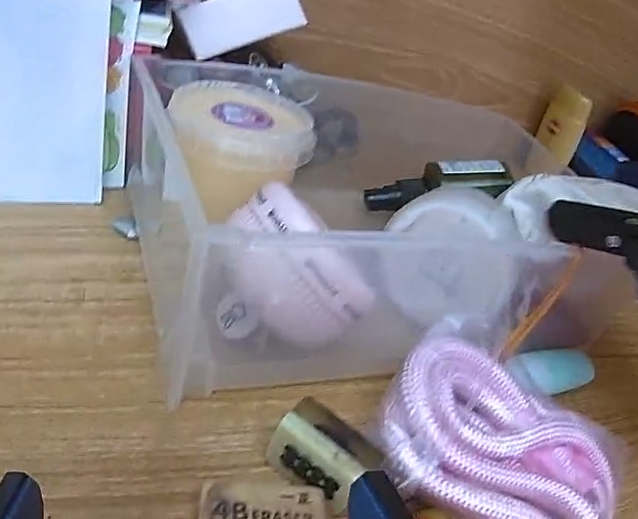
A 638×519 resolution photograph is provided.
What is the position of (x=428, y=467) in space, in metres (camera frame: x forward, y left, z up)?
(0.162, -0.038, -0.066)

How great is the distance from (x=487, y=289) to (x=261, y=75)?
0.164 meters

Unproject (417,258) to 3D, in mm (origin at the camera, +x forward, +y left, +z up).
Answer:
(173, -33, 1)

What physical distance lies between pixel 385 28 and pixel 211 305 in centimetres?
32.8

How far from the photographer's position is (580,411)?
24.6 cm

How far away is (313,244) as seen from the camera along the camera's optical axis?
0.493 ft

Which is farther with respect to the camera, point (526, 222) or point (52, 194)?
point (52, 194)

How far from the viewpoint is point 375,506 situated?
0.097 m

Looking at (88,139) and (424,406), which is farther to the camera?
(88,139)

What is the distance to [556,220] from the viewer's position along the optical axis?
21.4cm

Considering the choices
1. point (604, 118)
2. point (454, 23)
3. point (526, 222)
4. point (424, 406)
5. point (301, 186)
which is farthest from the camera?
point (604, 118)

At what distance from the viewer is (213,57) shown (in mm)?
295

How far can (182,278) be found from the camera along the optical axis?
15.2 cm

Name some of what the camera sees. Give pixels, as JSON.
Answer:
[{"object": "coiled pink cord", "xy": [496, 460]}]

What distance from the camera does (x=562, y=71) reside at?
18.45 inches

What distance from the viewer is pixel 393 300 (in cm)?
18.5

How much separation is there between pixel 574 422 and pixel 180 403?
0.516 ft

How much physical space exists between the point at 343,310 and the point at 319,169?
17.2 centimetres
